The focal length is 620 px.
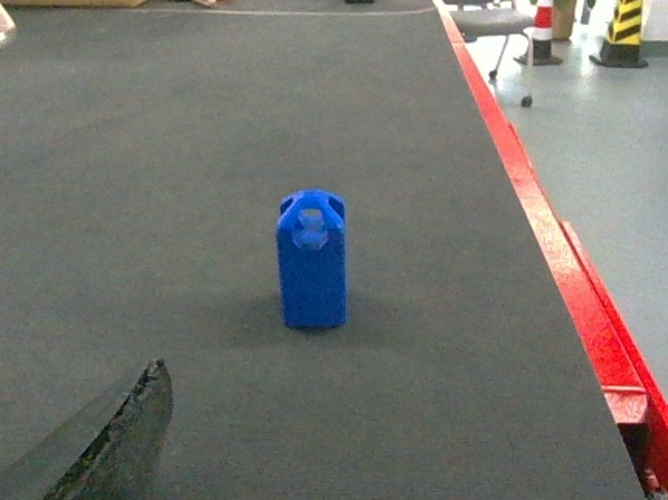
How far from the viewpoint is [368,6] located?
1494 millimetres

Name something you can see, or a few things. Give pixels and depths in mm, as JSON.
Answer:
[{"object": "red strip", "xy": [563, 273], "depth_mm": 514}]

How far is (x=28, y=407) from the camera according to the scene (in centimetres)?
39.2

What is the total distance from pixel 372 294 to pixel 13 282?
290 millimetres

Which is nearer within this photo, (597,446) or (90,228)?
(597,446)

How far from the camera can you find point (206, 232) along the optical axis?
0.58 meters

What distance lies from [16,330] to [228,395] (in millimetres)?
177

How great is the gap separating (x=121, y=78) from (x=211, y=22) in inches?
16.76

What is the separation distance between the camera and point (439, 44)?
1160 millimetres

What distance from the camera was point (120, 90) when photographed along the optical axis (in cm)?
95.6

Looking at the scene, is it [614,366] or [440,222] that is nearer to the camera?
[614,366]

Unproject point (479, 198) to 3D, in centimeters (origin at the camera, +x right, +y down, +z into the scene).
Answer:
(15.1, -5.3, 63.1)

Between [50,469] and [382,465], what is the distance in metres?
0.30

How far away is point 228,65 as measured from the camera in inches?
41.64

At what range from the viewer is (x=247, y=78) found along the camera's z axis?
1005mm

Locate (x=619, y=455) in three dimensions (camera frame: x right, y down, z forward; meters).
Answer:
(0.164, 0.118, 0.347)

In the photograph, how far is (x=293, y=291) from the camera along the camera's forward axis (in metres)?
0.43
